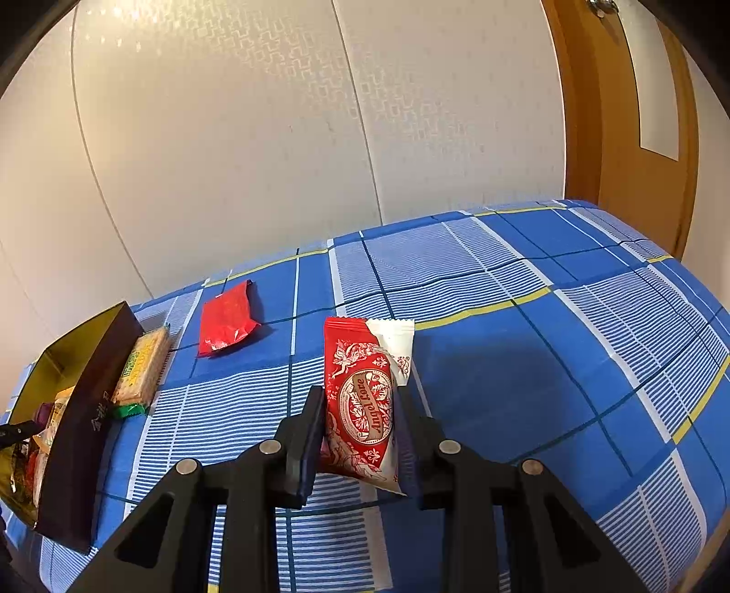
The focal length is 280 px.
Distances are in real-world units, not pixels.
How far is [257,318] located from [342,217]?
0.199 m

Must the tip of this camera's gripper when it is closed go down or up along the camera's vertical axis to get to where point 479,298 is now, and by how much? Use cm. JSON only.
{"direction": "up", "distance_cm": 5.2}

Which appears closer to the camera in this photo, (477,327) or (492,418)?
(492,418)

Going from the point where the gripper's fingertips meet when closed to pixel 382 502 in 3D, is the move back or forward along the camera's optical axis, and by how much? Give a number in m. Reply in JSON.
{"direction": "back", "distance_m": 0.018}

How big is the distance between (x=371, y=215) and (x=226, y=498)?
37.1 cm

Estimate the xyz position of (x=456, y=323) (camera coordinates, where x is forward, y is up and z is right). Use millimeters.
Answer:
(190, -4, 68)

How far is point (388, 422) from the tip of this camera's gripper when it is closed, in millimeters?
22

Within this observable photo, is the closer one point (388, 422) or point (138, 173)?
point (388, 422)

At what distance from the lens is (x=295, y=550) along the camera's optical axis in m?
0.096

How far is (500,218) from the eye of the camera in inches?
11.76

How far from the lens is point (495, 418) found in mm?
131

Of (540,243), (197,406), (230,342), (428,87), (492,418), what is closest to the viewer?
(492,418)

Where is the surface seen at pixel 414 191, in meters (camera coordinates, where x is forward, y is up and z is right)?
(0.361, 0.177, 0.077)

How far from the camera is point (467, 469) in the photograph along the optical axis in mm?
66

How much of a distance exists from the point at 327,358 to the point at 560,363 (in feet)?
0.470

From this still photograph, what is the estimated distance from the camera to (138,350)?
218 millimetres

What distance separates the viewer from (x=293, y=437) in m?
0.084

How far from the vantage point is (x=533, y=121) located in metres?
0.300

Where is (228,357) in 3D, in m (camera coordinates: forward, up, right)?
(0.212, -0.033, -0.107)

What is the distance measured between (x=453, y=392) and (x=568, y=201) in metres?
0.401

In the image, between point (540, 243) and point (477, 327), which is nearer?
point (477, 327)

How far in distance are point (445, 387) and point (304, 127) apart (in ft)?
1.074

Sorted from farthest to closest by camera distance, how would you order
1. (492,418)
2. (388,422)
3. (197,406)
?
(197,406) > (492,418) > (388,422)

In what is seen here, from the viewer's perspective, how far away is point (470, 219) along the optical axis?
0.306 metres

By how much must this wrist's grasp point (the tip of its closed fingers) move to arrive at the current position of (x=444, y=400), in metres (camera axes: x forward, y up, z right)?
(0.018, -0.010, 0.046)

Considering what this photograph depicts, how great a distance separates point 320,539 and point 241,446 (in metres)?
0.076

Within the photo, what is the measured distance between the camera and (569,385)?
0.130 metres
